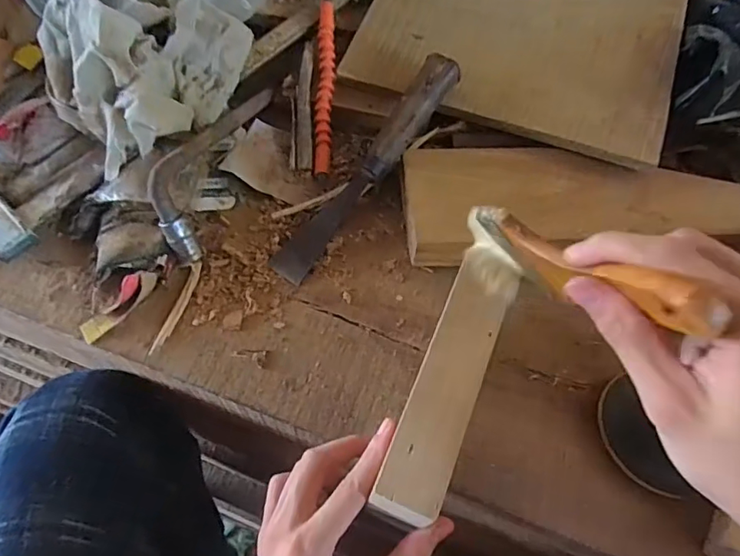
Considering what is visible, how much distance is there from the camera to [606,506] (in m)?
0.354

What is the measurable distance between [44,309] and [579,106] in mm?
521

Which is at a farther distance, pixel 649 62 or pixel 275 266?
pixel 649 62

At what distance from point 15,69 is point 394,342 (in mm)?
484

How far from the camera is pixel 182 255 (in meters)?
0.432

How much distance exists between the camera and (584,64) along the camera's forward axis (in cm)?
52.6

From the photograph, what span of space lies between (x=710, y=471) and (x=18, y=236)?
0.499 metres

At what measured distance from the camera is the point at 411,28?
549 millimetres

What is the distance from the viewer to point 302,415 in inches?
14.85

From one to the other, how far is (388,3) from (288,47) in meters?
0.120

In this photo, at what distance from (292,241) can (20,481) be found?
0.880 feet

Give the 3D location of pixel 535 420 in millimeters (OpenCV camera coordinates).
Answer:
(124, 107, 383)

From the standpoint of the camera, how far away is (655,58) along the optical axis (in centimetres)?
51.0

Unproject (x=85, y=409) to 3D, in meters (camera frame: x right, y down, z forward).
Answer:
(-0.219, 0.101, 0.394)

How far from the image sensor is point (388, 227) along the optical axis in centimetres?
47.8

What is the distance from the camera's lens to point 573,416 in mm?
384

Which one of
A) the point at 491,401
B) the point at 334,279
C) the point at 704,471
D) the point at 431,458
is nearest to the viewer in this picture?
the point at 704,471

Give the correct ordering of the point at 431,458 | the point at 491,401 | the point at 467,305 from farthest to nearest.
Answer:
the point at 491,401 > the point at 467,305 > the point at 431,458

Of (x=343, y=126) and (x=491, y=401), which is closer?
(x=491, y=401)

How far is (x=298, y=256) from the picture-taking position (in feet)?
1.480

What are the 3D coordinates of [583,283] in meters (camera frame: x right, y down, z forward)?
(0.092, 0.002, 0.222)

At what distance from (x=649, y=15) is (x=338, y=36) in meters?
0.325

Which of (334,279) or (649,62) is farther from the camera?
(649,62)
